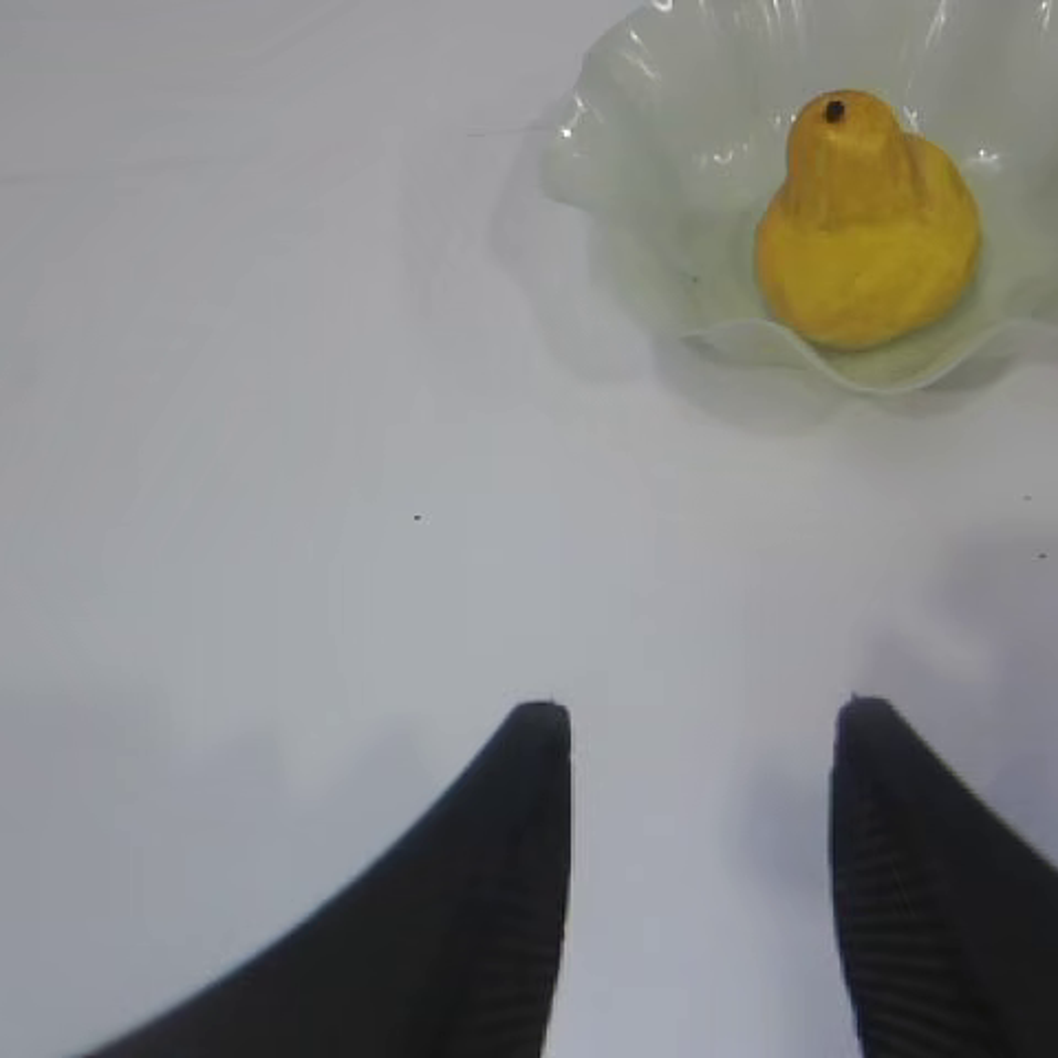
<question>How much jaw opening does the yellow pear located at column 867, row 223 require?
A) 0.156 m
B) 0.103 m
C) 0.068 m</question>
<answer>C</answer>
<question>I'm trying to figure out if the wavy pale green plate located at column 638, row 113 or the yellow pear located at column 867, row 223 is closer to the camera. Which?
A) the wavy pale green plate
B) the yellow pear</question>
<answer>B</answer>
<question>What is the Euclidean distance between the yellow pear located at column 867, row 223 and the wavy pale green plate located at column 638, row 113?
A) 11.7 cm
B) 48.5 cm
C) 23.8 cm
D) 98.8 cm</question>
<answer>A</answer>
